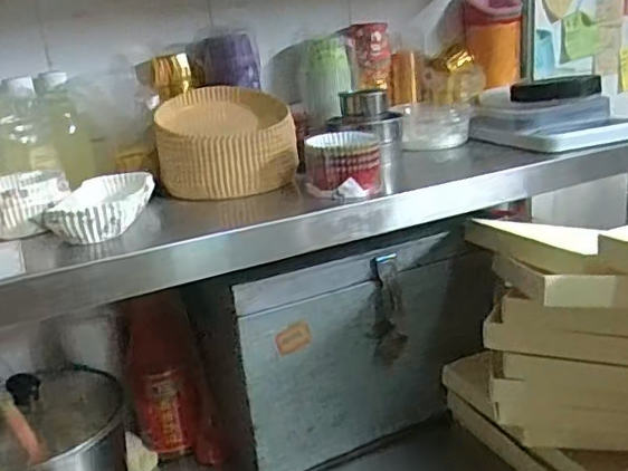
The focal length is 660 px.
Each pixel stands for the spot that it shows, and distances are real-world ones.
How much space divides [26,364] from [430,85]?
650mm

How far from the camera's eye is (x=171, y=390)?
2.518 ft

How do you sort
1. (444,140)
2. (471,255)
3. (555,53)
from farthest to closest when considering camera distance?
(555,53)
(444,140)
(471,255)

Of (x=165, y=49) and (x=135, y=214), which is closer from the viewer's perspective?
(x=135, y=214)

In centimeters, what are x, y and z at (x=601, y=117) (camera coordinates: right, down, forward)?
(36.3, -14.9, 82.8)

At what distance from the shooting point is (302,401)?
718 mm

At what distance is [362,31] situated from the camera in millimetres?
864

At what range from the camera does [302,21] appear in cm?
87.7

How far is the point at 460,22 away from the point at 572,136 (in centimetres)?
30.2

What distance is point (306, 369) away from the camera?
709mm

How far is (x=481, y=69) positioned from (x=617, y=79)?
0.296m

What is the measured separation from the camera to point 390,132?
79.3 centimetres

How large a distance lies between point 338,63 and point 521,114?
0.776ft

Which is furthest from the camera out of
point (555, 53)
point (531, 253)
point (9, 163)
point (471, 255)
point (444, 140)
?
point (555, 53)

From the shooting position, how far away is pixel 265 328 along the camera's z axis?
0.674 meters

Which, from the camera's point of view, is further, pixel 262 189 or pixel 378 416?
pixel 378 416

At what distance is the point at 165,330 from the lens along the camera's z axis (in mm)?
788

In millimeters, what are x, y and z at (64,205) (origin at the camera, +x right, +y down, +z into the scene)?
(-237, -28, 622)

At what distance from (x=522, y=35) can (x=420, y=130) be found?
258mm

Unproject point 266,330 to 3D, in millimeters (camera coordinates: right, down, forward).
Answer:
(-49, 98, 676)

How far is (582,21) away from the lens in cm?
108.0

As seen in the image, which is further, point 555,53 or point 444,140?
point 555,53

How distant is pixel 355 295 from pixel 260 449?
195 millimetres
